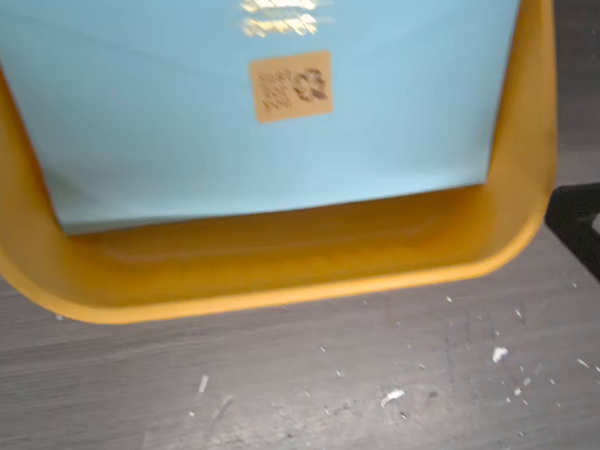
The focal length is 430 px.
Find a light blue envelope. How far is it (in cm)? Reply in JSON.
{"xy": [114, 19], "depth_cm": 15.6}
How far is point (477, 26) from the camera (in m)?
0.18
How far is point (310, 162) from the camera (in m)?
0.20
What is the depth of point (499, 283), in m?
0.27
